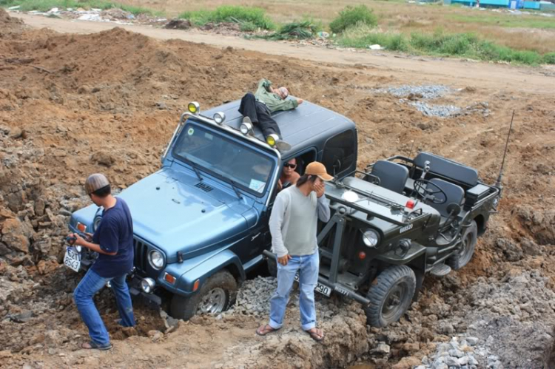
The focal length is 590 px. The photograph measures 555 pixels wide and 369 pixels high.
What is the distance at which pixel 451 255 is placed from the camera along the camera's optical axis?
25.4 ft

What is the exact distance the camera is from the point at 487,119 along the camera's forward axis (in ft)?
45.2

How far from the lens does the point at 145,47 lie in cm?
1559

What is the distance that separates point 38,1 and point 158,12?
262 inches

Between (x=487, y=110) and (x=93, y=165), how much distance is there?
9.57m

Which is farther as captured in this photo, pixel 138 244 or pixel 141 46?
pixel 141 46

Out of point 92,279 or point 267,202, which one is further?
point 267,202

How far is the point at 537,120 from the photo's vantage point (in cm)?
1367

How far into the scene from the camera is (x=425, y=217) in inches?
260

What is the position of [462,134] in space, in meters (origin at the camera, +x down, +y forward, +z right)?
(-1.09, 12.89, 4.06)

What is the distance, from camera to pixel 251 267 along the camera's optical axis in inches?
263

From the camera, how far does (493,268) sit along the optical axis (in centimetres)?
822

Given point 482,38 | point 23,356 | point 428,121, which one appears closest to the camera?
point 23,356

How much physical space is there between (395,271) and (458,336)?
3.24ft

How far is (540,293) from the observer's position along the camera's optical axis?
7.15 metres

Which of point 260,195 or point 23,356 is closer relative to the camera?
point 23,356

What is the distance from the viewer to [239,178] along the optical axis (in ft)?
22.5

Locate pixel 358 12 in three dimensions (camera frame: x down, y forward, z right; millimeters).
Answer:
(-8292, 28312, 3914)

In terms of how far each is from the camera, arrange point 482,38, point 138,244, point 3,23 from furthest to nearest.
1. point 482,38
2. point 3,23
3. point 138,244

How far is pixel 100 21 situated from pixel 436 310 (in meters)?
24.3

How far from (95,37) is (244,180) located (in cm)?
1183

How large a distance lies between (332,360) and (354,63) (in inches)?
611

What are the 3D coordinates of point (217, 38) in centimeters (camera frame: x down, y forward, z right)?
(-596, 2398, -244)
